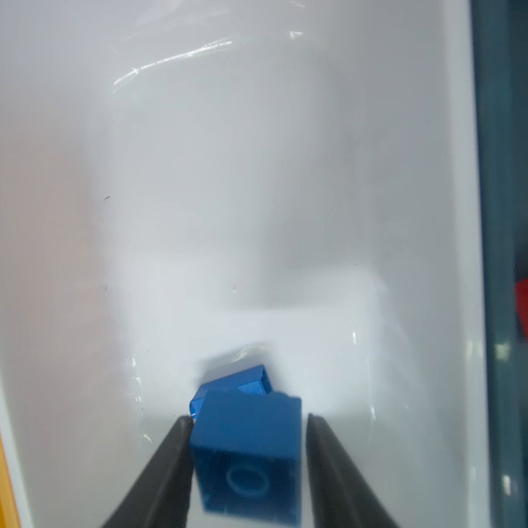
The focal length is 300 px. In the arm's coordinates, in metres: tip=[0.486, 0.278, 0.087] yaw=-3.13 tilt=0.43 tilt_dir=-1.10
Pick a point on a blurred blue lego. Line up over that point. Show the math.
Blurred blue lego: pixel (247, 452)
Going straight down, the gripper lands at: (246, 432)
Error right in the image ~ 0.004 m
Error up in the image ~ 0.006 m, after correcting for the viewing angle (in raw pixels, the point is below the landing spot)
Image right, in the arm's axes = (cos(yaw), sin(yaw)) = (cos(-3.13), sin(-3.13)) = (-1.000, -0.012)
Image up, in the arm's axes = (-sin(yaw), cos(yaw)) = (0.012, -1.000)
Move = error right * image right + error up * image up = 0.004 * (-1.000, -0.012) + 0.006 * (0.012, -1.000) = (-0.004, -0.006) m
Target = tip + move = (0.486, 0.278) + (-0.004, -0.006) = (0.482, 0.272) m
Length of the move = sqrt((-0.004)**2 + (-0.006)**2) = 0.007 m
Lined up before moving (within 0.02 m)? 0.007 < 0.02, so yes
